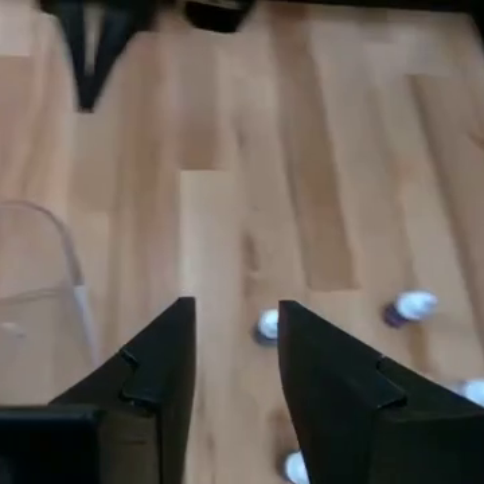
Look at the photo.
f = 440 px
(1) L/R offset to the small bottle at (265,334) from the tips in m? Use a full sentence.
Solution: The left/right displacement of the small bottle at (265,334) relative to the tool tip is 0.028 m to the right.
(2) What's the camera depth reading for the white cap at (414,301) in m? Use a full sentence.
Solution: The distance between the lens and the white cap at (414,301) is 0.287 m.
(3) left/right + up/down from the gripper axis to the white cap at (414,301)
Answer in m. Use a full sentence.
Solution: To line the gripper up with the white cap at (414,301) in its own frame, it should move 0.128 m to the right and 0.077 m down.
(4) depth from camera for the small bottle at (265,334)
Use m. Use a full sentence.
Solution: The z-distance from the camera to the small bottle at (265,334) is 0.281 m.
